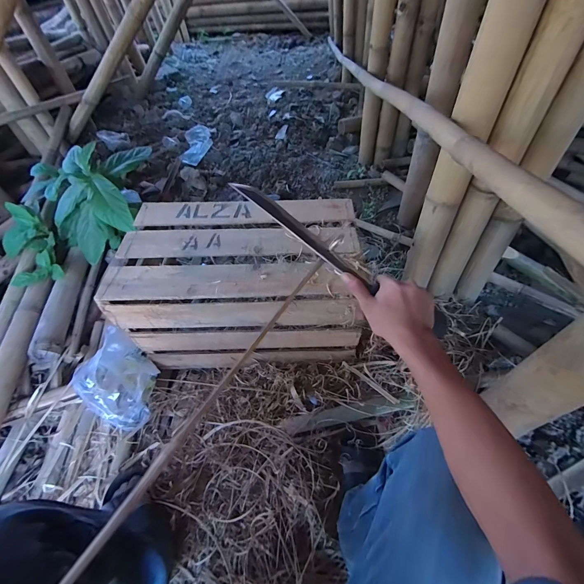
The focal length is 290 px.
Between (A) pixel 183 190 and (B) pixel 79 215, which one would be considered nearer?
(B) pixel 79 215

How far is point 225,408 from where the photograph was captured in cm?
79.6

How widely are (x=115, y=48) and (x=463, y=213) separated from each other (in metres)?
1.553

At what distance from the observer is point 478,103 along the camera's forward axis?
579 millimetres

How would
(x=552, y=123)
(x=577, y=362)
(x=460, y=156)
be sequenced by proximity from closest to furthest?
(x=577, y=362), (x=460, y=156), (x=552, y=123)

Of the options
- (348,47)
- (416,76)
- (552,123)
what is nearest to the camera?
(552,123)

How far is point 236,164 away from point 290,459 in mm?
1488

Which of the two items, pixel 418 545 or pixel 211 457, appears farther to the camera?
pixel 211 457

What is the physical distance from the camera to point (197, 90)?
92.20 inches

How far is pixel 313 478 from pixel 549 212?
2.170 feet

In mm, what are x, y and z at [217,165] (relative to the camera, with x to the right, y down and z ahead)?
(-419, -715, 1646)

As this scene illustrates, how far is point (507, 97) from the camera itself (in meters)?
0.567

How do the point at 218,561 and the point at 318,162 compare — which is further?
the point at 318,162

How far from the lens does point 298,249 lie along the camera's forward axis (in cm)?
69.6

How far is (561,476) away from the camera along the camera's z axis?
0.622 m

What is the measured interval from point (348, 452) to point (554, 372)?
0.457 metres

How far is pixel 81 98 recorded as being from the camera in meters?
1.487

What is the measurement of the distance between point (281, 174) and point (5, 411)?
1.424 m

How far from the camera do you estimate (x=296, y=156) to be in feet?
5.474

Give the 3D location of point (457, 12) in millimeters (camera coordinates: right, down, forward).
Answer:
(444, -749, 782)

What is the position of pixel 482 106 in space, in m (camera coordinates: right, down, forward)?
(0.381, -0.371, 0.583)

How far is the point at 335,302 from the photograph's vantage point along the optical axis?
24.53 inches

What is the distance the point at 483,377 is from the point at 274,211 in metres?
0.690
